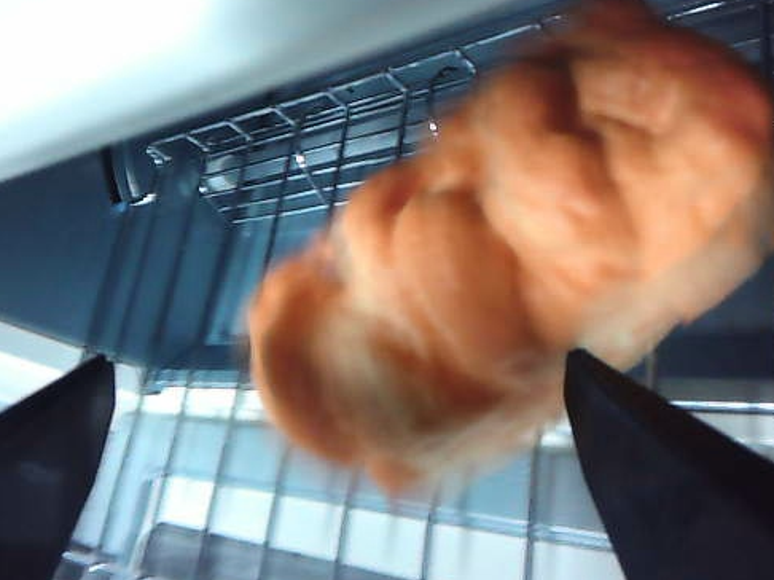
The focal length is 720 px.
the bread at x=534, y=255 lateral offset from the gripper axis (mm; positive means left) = -33
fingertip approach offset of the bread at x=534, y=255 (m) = 0.008
